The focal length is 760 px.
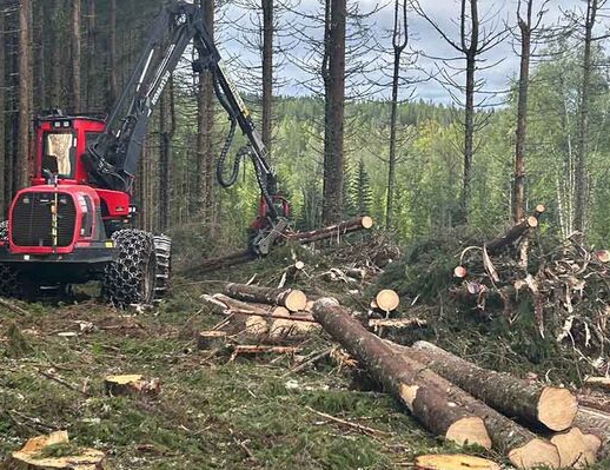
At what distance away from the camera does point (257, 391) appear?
714cm

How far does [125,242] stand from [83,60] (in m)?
15.5

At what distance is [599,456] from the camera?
5442mm

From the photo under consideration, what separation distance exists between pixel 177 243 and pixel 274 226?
611cm

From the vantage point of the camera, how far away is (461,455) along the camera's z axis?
15.1ft

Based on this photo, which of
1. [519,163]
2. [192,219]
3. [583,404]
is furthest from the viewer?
[192,219]

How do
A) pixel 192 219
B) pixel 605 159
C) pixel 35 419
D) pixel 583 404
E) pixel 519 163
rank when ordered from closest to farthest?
pixel 35 419, pixel 583 404, pixel 519 163, pixel 192 219, pixel 605 159

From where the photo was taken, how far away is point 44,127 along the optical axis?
12575 millimetres

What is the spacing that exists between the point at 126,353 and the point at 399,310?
132 inches

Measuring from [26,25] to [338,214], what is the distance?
8.29 meters

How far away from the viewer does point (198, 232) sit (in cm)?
2074

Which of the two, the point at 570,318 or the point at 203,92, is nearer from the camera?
the point at 570,318

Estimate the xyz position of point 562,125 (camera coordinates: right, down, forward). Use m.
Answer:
(13.29, -5.66, 39.51)

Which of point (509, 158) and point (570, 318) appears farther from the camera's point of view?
point (509, 158)

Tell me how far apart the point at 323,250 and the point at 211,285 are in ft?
8.05

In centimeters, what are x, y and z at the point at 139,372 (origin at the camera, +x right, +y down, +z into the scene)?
(-173, 144, 796)

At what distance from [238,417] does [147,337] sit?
12.6 ft

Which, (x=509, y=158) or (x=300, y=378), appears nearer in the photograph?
(x=300, y=378)

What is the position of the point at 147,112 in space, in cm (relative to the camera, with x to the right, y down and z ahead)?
(-278, -217, 1342)

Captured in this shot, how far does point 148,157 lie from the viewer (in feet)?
110

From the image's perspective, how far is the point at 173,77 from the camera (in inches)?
1152

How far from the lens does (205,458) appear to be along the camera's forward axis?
533cm

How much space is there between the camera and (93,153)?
1266 centimetres
